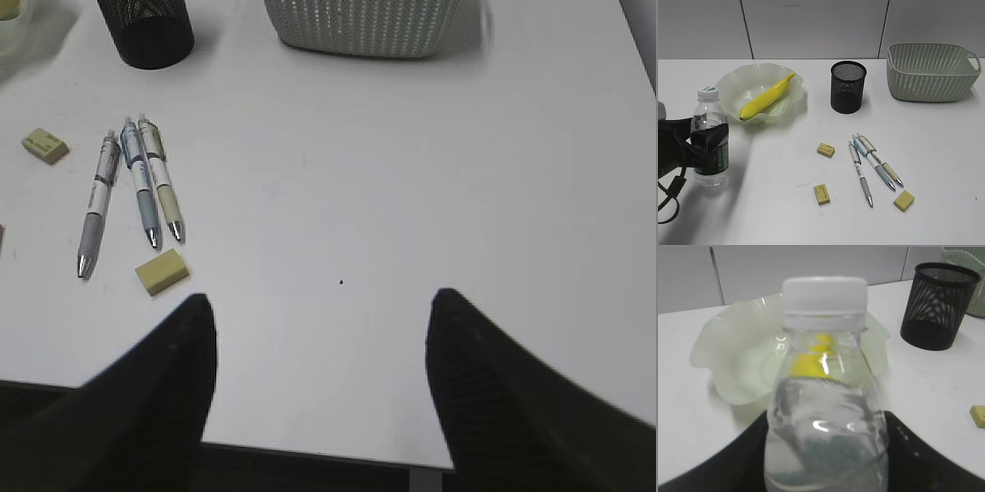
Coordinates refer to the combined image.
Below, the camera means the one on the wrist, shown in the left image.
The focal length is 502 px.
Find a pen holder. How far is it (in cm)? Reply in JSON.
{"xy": [148, 31], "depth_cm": 44.9}
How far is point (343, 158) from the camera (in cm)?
41.3
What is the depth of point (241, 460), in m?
0.301
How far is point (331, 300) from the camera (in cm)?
34.3
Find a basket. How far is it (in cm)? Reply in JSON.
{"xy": [359, 25], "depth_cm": 45.0}
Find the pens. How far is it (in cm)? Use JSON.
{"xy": [142, 186], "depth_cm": 39.2}
